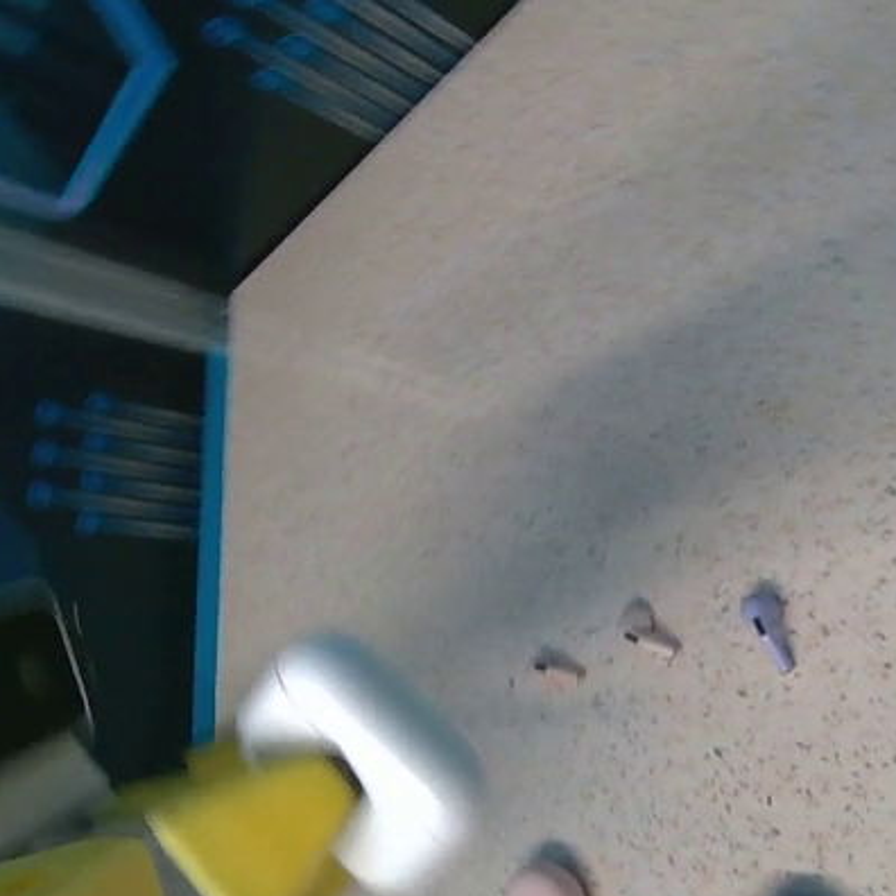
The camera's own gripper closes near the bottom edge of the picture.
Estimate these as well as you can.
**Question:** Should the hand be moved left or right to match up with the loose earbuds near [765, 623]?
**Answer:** right

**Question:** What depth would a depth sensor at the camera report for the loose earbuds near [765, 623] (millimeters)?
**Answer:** 334

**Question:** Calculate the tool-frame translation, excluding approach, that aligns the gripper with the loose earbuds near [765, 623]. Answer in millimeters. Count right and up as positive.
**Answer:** [67, -100]

